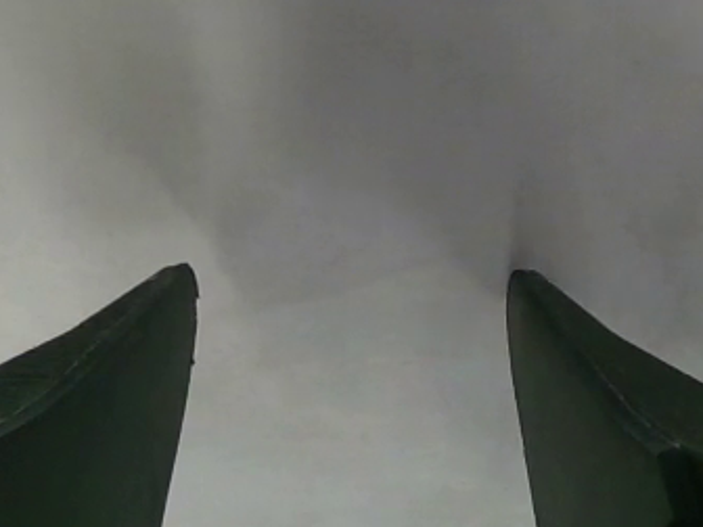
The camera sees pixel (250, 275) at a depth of 17.1 centimetres.
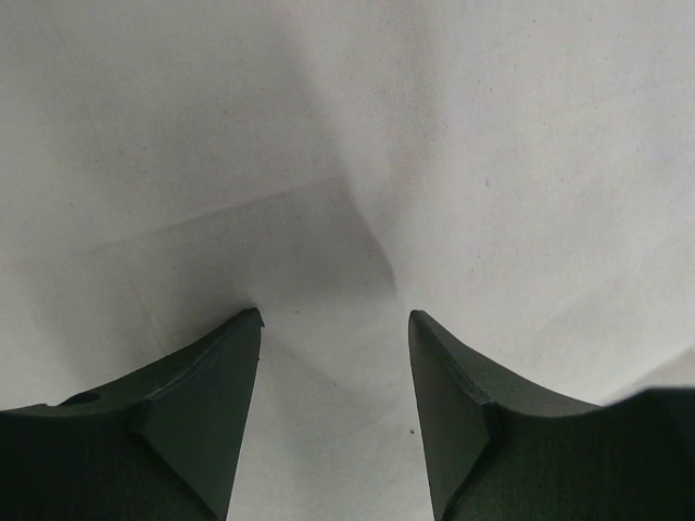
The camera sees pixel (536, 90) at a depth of 15.2 centimetres.
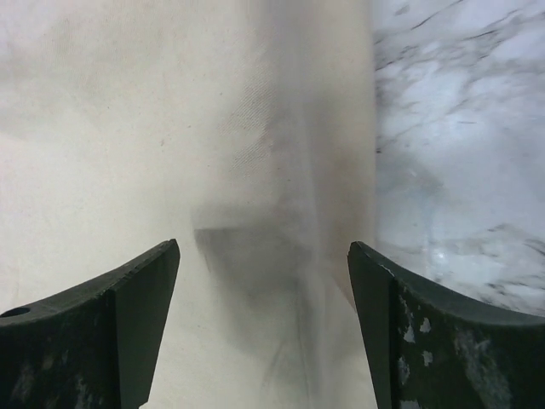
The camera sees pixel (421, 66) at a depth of 16.7 centimetres.
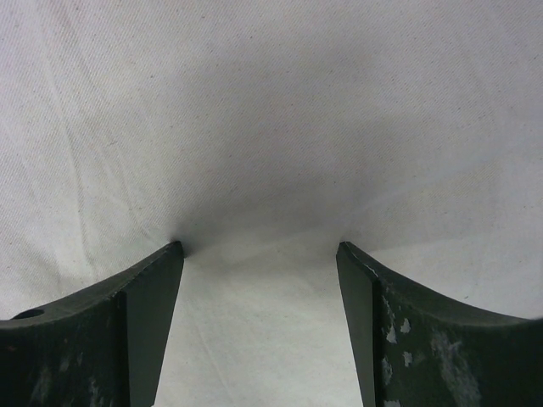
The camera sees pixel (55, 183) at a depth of 13.7 centimetres.
